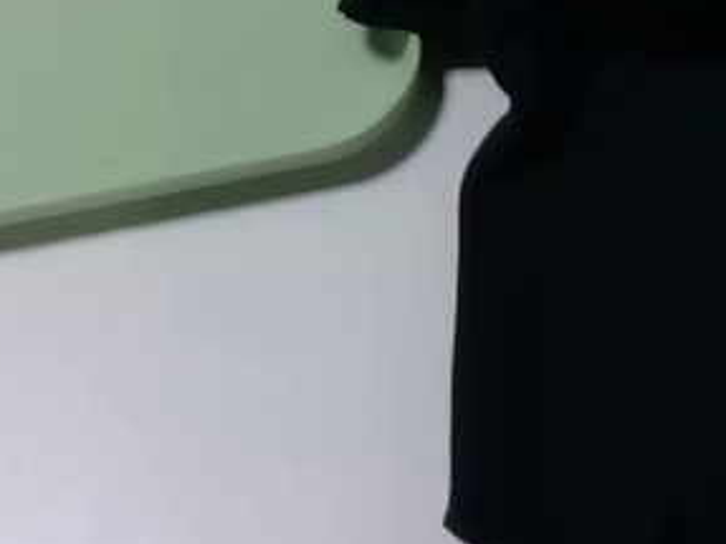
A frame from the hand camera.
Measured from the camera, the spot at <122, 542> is 14.8 inches away.
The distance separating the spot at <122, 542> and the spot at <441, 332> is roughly 3.6 inches.
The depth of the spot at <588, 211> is 15.8 inches.
